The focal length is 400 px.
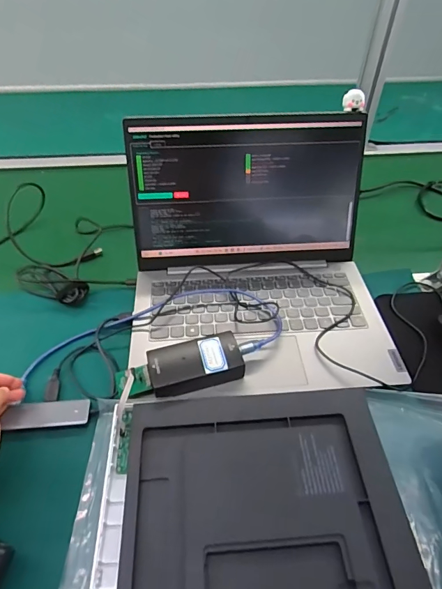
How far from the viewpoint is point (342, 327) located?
1.685ft

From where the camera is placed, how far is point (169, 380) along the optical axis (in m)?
0.426

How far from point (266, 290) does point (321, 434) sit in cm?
22.1

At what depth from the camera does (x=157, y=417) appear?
411 millimetres

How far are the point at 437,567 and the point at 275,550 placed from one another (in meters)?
0.146

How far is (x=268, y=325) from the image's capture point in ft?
1.677

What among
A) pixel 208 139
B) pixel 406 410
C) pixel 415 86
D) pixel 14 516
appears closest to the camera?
pixel 14 516

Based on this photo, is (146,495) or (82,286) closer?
(146,495)

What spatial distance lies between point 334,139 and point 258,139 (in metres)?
0.105

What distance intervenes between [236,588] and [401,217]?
0.676 metres

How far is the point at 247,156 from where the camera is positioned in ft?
1.777

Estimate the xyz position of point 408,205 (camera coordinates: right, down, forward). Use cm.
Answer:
(36.9, -17.5, 77.7)

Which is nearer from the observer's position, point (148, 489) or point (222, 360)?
point (148, 489)

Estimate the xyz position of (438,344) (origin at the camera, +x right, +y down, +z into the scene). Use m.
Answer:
(0.274, 0.063, 0.498)

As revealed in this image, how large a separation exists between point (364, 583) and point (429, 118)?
1.117 metres

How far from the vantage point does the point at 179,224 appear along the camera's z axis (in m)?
0.569

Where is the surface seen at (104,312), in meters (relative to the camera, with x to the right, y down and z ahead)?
(-0.157, 0.024, 0.534)

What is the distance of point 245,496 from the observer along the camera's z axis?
36.0 centimetres

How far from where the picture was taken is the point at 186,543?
0.336 metres

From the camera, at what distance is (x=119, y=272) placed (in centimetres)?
64.0

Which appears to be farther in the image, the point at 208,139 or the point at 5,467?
the point at 208,139

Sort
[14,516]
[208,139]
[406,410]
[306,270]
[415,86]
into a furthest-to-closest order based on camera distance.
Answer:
[415,86] → [306,270] → [208,139] → [406,410] → [14,516]
